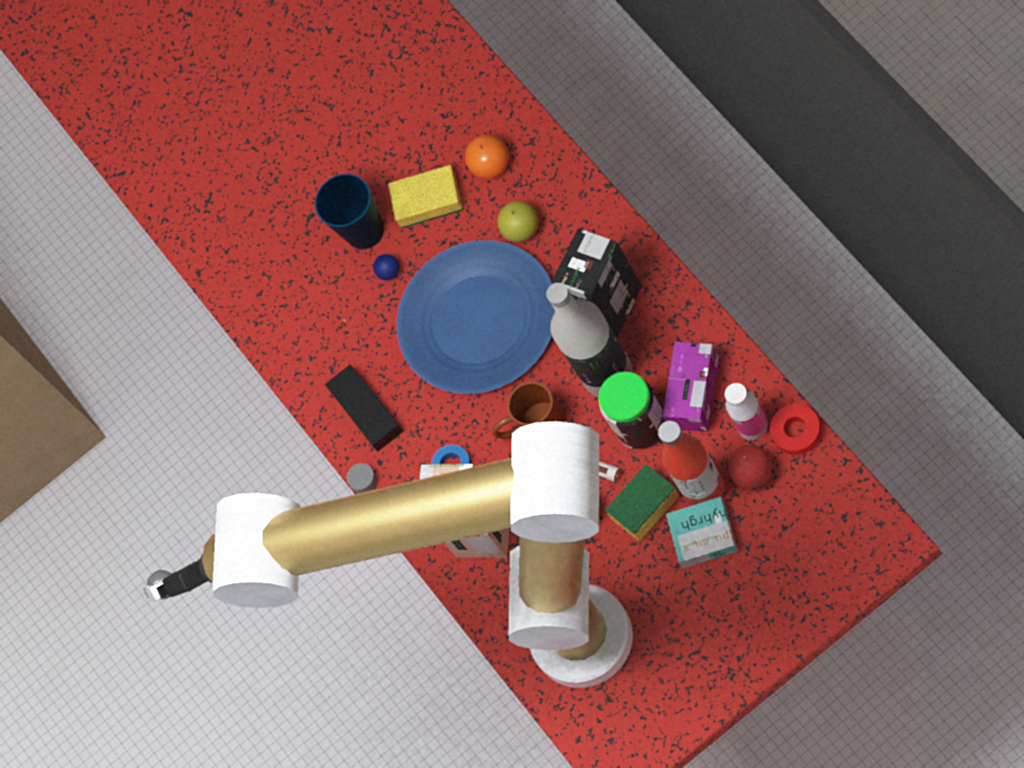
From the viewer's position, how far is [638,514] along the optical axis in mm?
4748

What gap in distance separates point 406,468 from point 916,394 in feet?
3.380

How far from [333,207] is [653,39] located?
1046mm

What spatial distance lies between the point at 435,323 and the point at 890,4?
1.256m

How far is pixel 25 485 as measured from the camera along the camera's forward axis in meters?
5.830

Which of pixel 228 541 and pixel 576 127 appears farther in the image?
pixel 576 127

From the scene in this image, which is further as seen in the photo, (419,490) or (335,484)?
(335,484)

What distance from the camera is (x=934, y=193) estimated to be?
15.172ft

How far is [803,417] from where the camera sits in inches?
187.32

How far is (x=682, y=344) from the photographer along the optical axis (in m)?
4.808

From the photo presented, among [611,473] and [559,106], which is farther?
[559,106]

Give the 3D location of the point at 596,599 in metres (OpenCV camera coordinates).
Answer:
(0.118, 0.301, 4.720)

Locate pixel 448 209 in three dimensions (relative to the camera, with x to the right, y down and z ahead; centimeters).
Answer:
(-9.4, -26.0, 502.4)

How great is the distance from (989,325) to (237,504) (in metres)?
1.272

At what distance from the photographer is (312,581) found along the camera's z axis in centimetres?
568.2

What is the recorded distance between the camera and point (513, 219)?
4949 mm

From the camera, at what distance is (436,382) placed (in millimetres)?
4929

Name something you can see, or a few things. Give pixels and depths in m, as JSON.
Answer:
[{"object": "jar", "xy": [631, 409], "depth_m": 4.718}, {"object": "bottle", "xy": [745, 412], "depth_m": 4.699}]
